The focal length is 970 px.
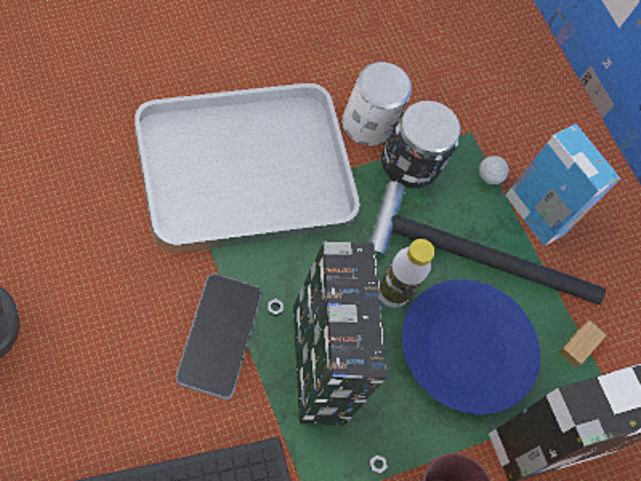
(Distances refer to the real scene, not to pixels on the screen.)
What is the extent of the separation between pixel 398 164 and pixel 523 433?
39.1 centimetres

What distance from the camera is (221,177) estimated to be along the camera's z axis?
4.383 ft

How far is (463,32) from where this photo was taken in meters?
1.519

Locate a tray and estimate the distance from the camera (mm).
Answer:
(244, 167), 1348 mm

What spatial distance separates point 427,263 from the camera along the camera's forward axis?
1198 mm

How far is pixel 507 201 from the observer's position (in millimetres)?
1407

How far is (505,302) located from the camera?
132.4cm

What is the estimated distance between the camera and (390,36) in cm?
149.2

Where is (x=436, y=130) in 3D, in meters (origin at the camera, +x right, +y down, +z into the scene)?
(0.152, -0.145, 1.305)

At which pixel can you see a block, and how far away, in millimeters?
(582, 343), 1318 millimeters

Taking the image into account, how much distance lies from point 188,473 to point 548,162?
0.603 meters

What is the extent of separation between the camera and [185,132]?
4.442 feet

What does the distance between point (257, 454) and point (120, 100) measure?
1.758 ft

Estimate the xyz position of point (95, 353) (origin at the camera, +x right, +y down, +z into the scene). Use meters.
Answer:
(-0.284, 0.143, 1.206)

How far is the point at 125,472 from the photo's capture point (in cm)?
114.2

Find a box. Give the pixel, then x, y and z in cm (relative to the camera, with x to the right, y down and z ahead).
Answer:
(561,185), at (30.6, -7.2, 129.1)
